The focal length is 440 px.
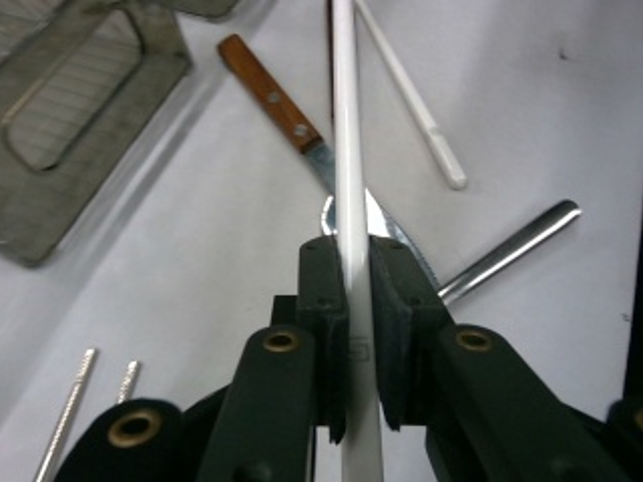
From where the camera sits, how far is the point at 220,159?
0.224 m

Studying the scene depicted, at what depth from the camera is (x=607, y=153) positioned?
0.678 feet

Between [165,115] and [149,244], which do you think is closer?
[149,244]

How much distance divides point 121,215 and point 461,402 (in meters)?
0.195

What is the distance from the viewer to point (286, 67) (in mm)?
252

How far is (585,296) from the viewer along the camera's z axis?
17.6 cm

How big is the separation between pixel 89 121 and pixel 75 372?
11.2 centimetres

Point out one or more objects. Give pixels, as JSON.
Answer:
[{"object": "stick", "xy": [346, 151]}]

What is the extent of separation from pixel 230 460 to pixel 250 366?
0.017 m

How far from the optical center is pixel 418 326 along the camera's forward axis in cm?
7.5

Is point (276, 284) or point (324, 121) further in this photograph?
point (324, 121)

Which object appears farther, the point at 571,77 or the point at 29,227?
the point at 571,77

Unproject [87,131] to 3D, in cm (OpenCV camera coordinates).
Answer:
(-10.8, -5.0, 19.8)

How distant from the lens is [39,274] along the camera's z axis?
0.659 ft

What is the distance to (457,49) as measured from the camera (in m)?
0.247

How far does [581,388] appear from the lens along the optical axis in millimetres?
160

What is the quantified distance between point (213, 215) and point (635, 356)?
0.197 meters

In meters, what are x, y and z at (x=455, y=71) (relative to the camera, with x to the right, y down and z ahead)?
(0.073, -0.093, 0.240)
